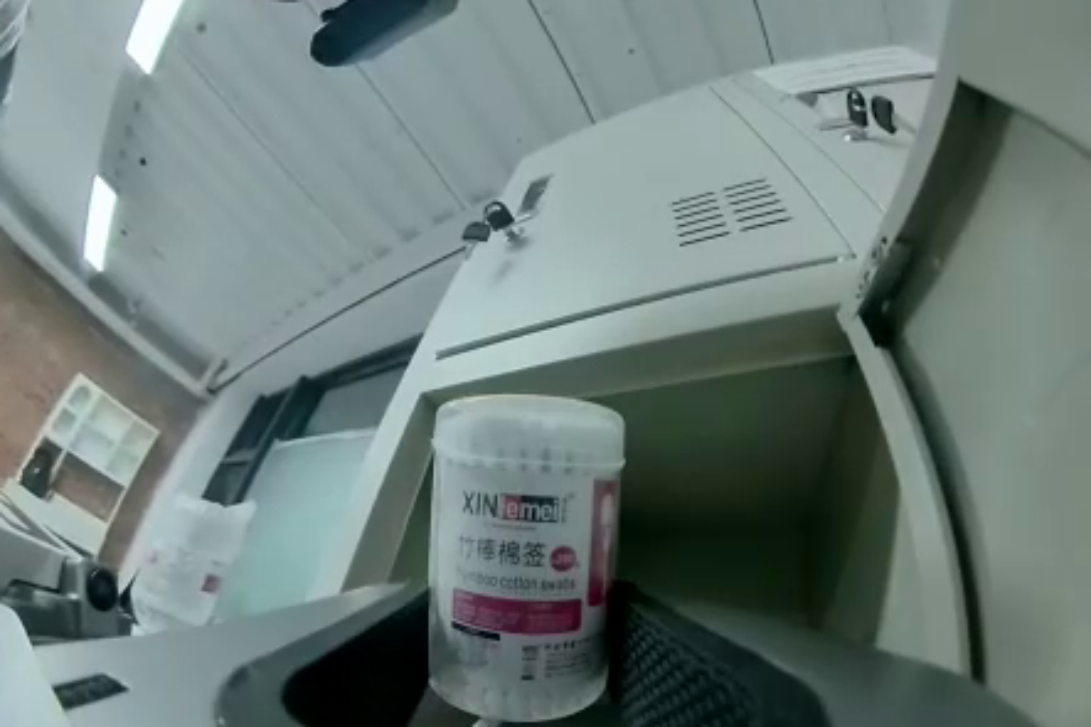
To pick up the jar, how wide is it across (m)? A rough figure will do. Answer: around 0.05m
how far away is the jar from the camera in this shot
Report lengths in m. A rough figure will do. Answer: around 0.08m
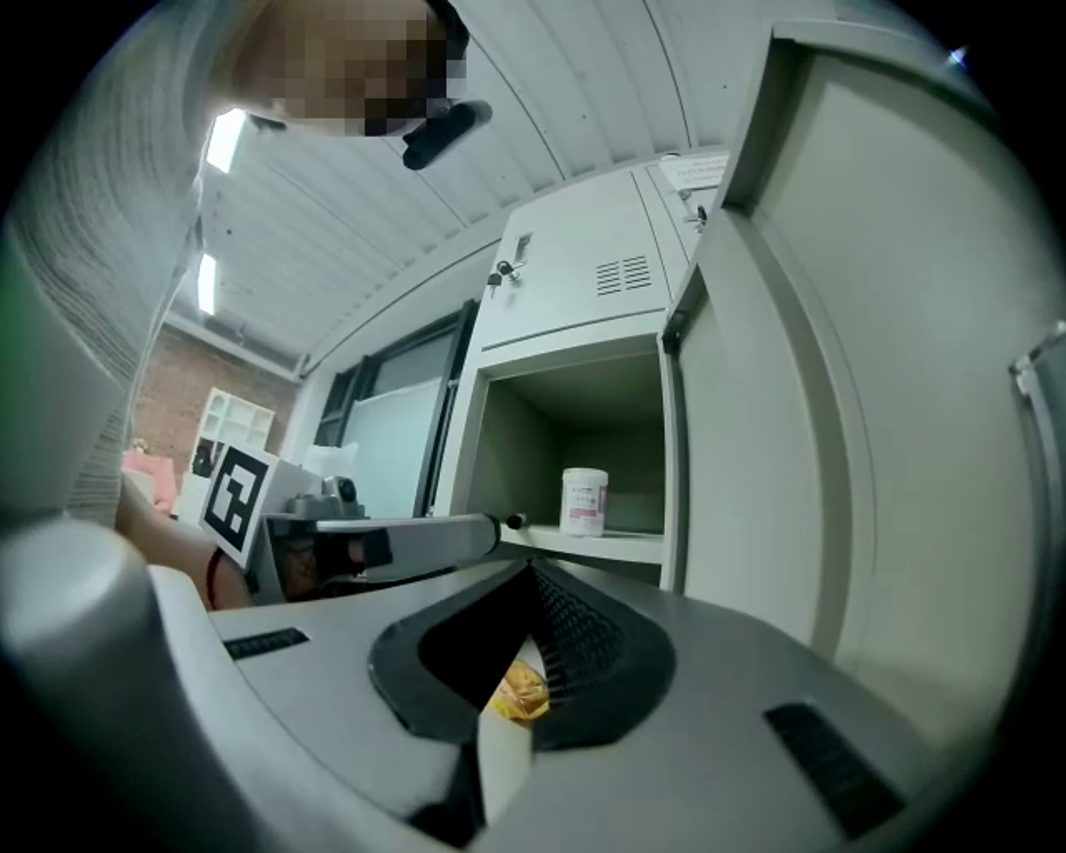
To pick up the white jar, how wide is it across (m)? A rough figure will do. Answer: around 0.05m
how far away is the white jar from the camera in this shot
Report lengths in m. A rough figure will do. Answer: around 0.28m
